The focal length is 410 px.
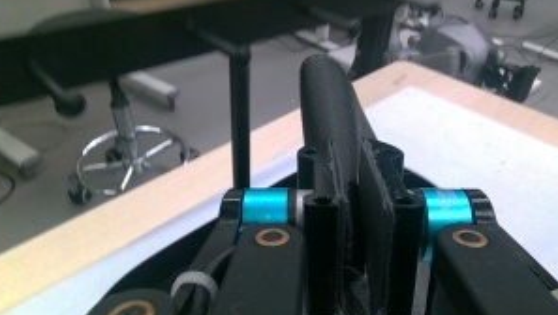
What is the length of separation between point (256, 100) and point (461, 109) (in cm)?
135.5

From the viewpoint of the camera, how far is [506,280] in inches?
2.33

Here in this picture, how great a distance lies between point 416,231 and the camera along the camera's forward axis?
0.08 m

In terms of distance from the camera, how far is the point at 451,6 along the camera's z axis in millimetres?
3103

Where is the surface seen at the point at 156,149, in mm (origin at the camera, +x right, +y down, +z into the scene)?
(-366, -24, 1262)

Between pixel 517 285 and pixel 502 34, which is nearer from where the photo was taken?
pixel 517 285

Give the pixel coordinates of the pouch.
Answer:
(339, 124)

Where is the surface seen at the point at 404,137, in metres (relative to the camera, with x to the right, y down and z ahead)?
(0.142, -0.022, 0.451)

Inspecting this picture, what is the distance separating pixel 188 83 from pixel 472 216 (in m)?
1.84

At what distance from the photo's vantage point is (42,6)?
143.0 centimetres

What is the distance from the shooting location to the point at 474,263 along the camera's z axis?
0.209 feet

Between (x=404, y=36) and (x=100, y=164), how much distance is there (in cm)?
171.4

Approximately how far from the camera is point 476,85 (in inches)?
72.80

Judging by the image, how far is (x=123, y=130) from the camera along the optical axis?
1103 mm

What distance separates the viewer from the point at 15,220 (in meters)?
1.14

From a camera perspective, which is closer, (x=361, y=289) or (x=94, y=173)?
(x=361, y=289)

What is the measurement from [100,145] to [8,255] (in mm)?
1113
